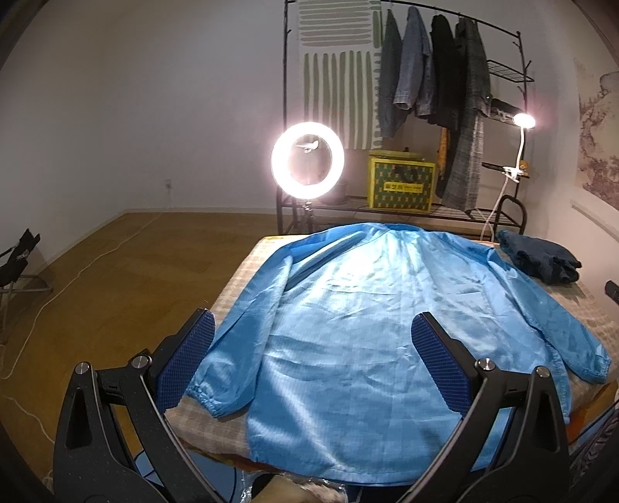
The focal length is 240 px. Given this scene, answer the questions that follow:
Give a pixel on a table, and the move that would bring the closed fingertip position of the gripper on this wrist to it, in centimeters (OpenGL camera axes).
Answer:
(240,279), offset (-18.8, -5.0, -47.9)

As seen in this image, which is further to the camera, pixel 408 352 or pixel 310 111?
pixel 310 111

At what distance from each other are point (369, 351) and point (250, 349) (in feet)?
0.67

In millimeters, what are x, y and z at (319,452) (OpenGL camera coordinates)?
(9, -260, -220)

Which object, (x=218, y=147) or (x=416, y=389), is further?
(x=218, y=147)

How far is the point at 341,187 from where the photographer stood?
1305 mm

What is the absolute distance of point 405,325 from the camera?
1.375 feet

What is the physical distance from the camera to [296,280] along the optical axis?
1.876ft

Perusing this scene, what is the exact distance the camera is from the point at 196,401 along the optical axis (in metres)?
0.30

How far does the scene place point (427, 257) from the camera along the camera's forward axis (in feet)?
2.05

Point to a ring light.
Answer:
[308,161]

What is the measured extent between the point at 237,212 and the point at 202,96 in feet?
3.38

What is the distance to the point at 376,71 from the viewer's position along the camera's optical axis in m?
0.92

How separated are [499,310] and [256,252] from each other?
2.255 ft

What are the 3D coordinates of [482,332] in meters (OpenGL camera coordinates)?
(0.337, -0.169, -0.367)

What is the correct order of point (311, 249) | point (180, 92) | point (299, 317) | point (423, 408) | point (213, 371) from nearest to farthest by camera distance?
1. point (423, 408)
2. point (213, 371)
3. point (299, 317)
4. point (311, 249)
5. point (180, 92)

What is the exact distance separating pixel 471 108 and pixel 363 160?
0.66 m

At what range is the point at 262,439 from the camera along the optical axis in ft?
0.78

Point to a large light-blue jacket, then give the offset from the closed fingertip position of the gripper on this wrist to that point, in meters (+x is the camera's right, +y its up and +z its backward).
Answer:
(368, 310), offset (0.115, -0.095, -0.341)

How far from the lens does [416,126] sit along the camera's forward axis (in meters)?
1.20
